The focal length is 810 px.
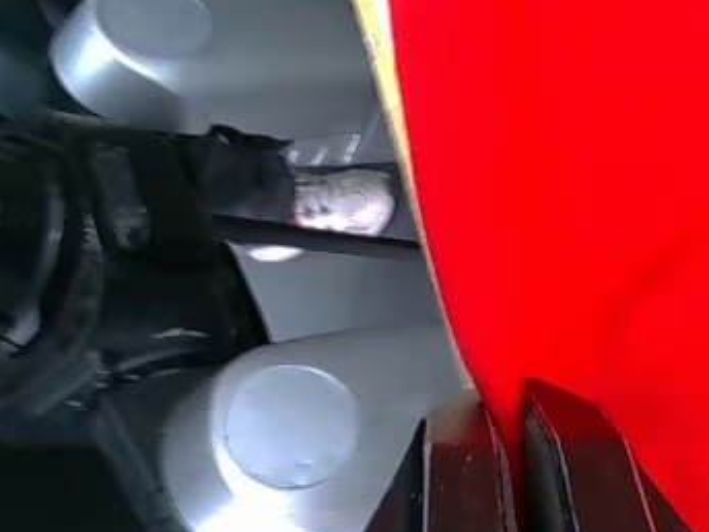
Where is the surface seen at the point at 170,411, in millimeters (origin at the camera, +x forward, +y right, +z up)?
(304, -66, -53)

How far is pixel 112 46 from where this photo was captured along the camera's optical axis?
1.345 ft

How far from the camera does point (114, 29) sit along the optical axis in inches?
16.28

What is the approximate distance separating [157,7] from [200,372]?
0.210 meters

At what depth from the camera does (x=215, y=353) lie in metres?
0.317

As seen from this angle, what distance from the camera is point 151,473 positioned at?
0.299 metres

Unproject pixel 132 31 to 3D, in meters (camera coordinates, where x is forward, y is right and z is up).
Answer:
(0.419, -0.105, 0.112)

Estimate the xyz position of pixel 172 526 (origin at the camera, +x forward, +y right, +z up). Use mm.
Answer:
(301, -65, -94)

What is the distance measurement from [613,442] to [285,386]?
0.255m

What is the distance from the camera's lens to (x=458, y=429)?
3.07 inches

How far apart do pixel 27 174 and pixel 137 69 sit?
0.165 m

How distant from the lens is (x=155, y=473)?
0.982 feet

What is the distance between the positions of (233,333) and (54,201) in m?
0.088

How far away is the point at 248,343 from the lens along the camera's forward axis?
335 mm

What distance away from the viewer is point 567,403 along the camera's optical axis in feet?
0.265

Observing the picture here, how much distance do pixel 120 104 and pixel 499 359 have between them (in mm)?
370

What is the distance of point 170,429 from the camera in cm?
30.3
